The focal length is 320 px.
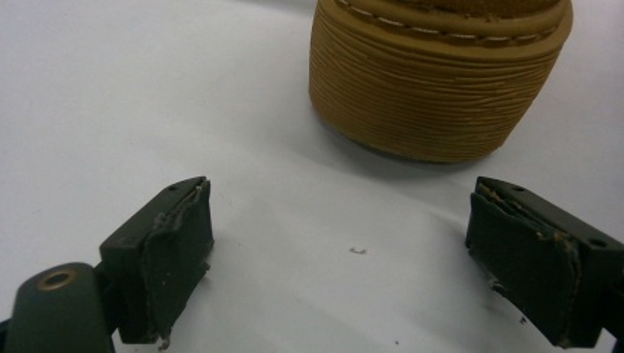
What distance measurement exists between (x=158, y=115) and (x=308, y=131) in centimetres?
6.7

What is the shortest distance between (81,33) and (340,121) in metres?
0.17

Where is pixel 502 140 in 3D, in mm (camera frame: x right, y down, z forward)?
(67, -12, 111)

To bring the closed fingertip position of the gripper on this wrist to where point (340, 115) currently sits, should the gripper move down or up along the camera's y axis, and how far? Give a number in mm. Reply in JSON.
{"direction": "up", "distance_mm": 28}

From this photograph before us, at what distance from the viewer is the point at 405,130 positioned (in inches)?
4.03

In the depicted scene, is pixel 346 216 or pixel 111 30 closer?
pixel 346 216

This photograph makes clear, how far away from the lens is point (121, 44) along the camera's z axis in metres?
0.17

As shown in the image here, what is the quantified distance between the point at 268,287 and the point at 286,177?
41 mm

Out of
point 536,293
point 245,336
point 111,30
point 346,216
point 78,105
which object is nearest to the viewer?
point 536,293

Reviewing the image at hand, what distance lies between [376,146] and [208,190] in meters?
0.06

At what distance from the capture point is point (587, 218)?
0.347ft

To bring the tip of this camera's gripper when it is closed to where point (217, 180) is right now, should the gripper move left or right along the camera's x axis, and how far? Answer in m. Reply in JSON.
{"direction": "left", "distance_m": 0.043}

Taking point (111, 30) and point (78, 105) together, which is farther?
point (111, 30)

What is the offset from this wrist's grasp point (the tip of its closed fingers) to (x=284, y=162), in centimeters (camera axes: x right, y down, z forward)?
(-1.9, -1.2, 1.0)

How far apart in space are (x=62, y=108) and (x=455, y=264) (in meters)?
0.17

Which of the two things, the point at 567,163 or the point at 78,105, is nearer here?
the point at 567,163

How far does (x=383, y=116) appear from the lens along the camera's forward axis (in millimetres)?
102

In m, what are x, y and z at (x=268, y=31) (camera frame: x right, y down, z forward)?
(-0.024, -0.082, 0.181)

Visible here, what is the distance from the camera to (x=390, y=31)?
3.54 inches

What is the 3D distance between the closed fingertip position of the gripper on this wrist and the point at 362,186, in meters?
0.01

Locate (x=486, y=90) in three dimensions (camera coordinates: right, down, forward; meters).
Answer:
(0.050, -0.024, 0.091)

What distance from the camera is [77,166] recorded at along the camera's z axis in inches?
4.81

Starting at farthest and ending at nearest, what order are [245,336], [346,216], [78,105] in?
1. [78,105]
2. [346,216]
3. [245,336]

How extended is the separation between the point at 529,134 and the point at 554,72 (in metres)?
0.05

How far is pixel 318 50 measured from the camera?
0.11 m

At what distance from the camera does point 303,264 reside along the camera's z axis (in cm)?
9.8

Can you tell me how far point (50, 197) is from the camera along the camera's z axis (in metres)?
0.11
